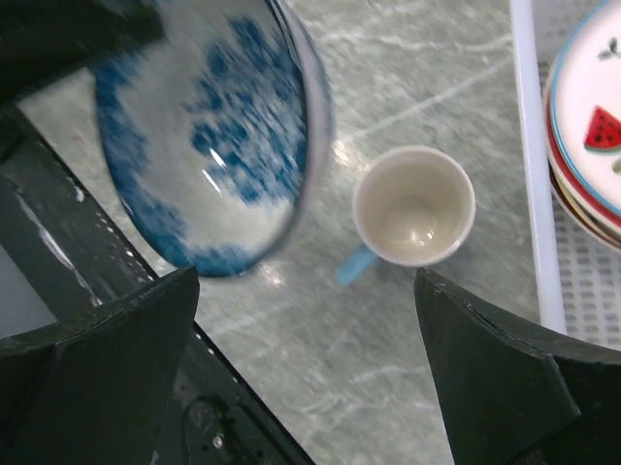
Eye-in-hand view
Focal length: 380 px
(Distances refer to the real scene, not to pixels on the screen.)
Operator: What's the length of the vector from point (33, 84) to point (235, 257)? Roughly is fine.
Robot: About 10 centimeters.
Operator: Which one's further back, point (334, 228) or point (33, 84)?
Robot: Point (334, 228).
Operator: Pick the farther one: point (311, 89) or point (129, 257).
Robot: Point (129, 257).
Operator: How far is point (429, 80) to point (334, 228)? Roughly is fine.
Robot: About 17 centimeters.
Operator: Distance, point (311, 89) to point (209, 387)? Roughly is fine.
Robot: About 34 centimeters.
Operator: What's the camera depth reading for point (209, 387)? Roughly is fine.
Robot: About 38 centimeters.
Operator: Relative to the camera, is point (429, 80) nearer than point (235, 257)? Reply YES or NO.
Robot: NO.
